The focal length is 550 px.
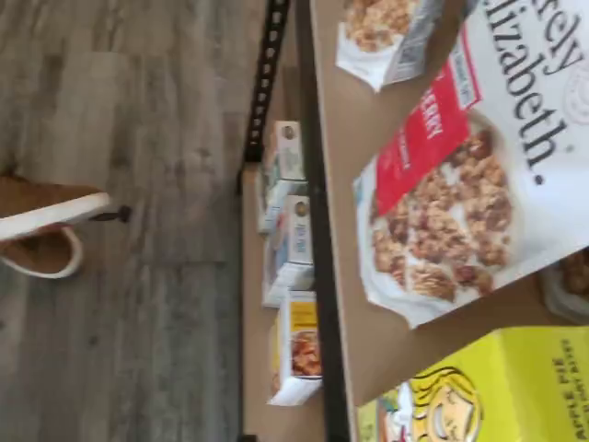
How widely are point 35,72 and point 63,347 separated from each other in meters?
0.686

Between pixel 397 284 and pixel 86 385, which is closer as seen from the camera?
pixel 397 284

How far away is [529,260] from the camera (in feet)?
0.858

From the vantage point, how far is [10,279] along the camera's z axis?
1060 millimetres

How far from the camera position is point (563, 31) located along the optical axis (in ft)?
0.827

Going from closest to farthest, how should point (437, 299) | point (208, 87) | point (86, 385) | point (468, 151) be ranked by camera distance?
point (468, 151), point (437, 299), point (86, 385), point (208, 87)

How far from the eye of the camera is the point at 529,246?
10.17 inches

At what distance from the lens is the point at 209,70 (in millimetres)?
1406

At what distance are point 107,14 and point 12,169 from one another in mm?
519

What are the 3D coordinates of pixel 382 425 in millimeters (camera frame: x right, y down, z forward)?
(42, 102, 293)

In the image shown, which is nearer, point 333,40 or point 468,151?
point 468,151

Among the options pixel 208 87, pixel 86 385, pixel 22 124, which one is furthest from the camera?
pixel 208 87

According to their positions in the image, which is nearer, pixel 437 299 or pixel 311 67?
pixel 437 299

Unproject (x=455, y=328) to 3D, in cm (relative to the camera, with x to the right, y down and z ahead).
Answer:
(10.1, 6.4, 36.9)

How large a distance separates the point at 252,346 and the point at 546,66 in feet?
2.710

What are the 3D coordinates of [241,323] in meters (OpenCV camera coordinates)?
(-0.115, 0.175, 1.052)

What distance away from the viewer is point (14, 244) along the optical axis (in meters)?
1.012

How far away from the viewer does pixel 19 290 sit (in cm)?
105.3

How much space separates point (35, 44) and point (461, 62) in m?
1.337

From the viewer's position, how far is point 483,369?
0.686ft

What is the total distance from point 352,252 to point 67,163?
39.33 inches

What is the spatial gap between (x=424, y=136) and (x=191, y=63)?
3.968 ft

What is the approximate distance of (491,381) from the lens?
0.669 feet
